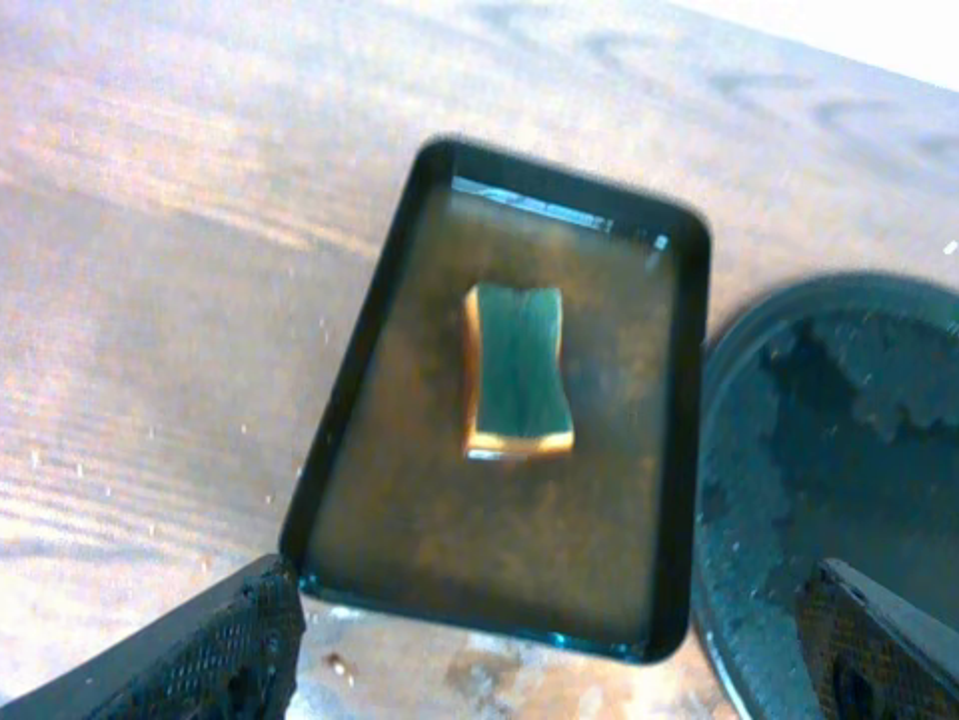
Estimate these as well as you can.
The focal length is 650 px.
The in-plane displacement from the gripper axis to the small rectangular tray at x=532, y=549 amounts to 1 cm to the left and 16 cm down.
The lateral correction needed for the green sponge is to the left.
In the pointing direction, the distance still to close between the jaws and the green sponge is 22 cm.
